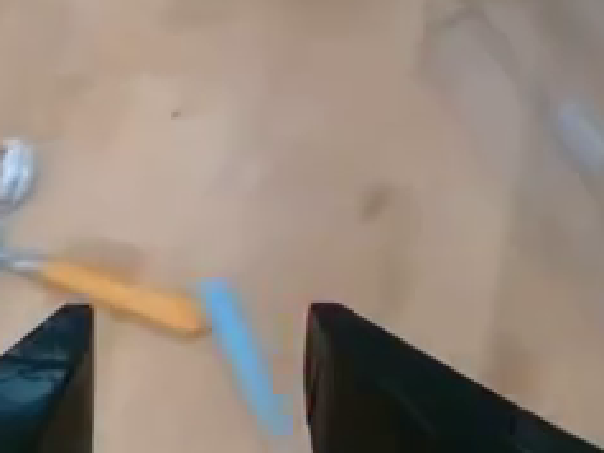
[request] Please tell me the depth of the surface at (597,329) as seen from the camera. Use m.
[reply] The camera is 0.476 meters from the surface at (597,329).
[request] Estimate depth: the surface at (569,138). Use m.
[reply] It's about 0.525 meters away.
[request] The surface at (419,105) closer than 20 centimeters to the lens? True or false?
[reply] False.
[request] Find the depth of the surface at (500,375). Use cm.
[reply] It's 46.0 centimeters away.
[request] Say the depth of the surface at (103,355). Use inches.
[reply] The depth is 17.4 inches.
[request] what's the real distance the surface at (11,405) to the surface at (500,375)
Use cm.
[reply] Around 41.2 centimeters.
